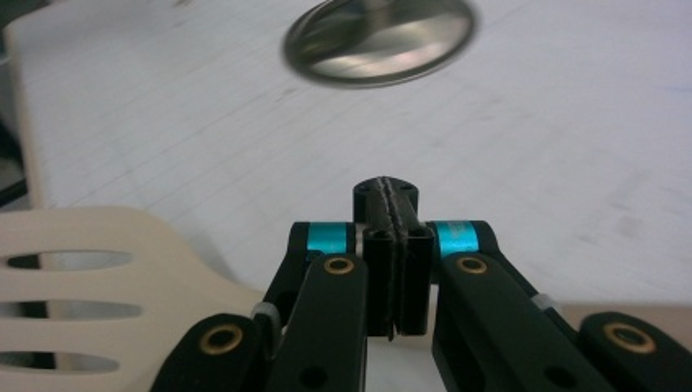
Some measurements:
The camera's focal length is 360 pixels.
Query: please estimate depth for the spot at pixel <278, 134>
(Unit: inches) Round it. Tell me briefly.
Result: 9 inches, roughly.
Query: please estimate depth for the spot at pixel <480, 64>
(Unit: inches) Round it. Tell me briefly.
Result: 9 inches, roughly.
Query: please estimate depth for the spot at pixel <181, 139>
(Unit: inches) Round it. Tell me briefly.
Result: 9 inches, roughly.
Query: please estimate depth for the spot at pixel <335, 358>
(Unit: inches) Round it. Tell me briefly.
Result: 2 inches, roughly.
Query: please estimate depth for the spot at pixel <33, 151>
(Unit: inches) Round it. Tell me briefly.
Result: 10 inches, roughly.
